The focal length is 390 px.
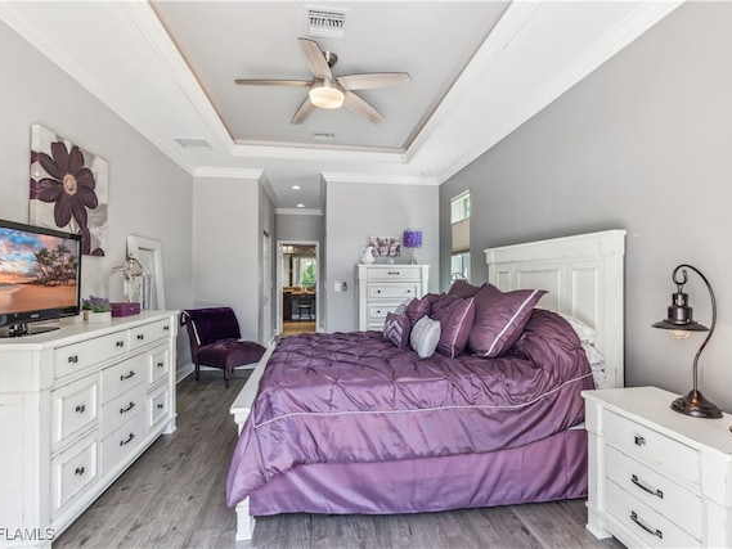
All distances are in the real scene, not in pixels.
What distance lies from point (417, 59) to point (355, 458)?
271 cm

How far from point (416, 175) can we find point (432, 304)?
2759 millimetres

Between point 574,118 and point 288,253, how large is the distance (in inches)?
433

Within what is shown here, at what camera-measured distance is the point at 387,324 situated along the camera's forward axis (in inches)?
119

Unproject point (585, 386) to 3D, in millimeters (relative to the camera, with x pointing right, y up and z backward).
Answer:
(1241, -631, -2138)

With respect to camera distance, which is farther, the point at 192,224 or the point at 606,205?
the point at 192,224

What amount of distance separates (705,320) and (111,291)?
13.1 feet

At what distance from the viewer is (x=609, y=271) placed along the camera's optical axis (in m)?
2.24

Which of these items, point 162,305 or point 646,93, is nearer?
point 646,93

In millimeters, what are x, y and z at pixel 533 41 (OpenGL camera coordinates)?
(1019, 1415, -2317)

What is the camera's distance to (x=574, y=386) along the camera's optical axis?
2111 millimetres

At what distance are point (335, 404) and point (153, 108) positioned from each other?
3012mm

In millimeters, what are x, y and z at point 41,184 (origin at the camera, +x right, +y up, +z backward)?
(-1949, 542, -2383)

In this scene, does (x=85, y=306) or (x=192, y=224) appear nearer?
(x=85, y=306)

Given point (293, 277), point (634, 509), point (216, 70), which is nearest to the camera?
point (634, 509)

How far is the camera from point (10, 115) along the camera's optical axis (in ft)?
7.14

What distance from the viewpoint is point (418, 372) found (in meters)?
2.09

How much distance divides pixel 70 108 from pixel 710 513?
13.0ft

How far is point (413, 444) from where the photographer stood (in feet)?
6.38

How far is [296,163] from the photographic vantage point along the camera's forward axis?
4.91m

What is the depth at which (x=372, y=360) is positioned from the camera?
2338 mm

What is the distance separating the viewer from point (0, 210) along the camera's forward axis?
6.99 ft

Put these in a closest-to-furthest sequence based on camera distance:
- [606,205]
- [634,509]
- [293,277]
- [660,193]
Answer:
[634,509], [660,193], [606,205], [293,277]
